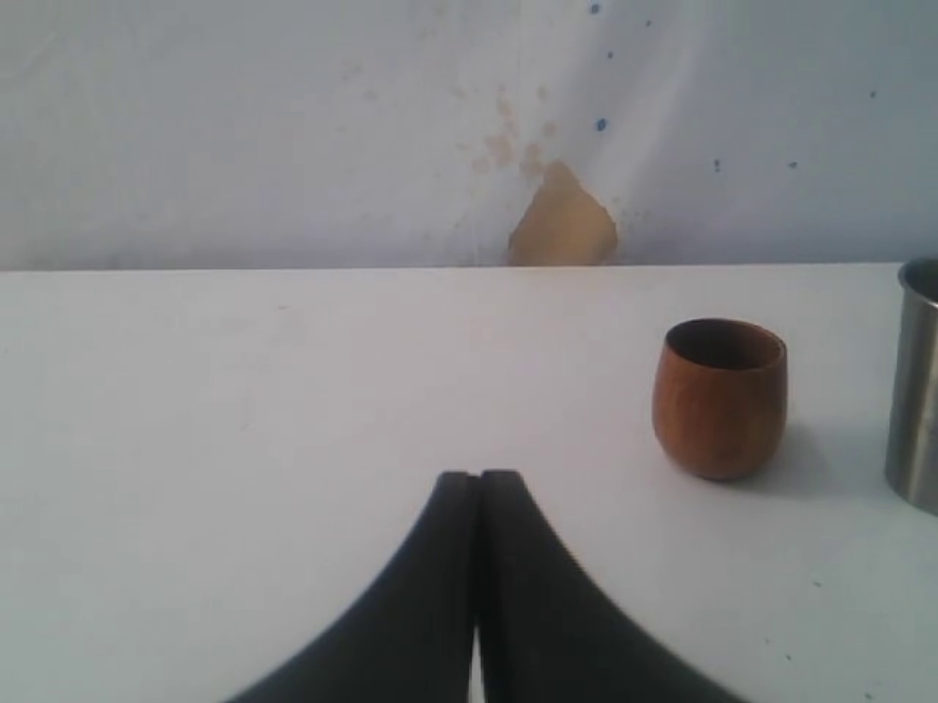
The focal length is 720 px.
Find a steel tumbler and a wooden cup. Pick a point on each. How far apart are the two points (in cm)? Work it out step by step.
Steel tumbler: pixel (918, 388), depth ≈ 36.2 cm
Wooden cup: pixel (720, 397), depth ≈ 38.1 cm
Gap in the image plane ≈ 9.1 cm
Depth gap = 38.1 - 36.2 = 1.9 cm
Total distance = √(gap in the image plane² + depth gap²) = √(9.1² + 1.9²) = 9.3 cm
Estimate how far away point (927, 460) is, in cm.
37.5
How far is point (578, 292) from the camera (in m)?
0.642
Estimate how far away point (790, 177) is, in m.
0.659
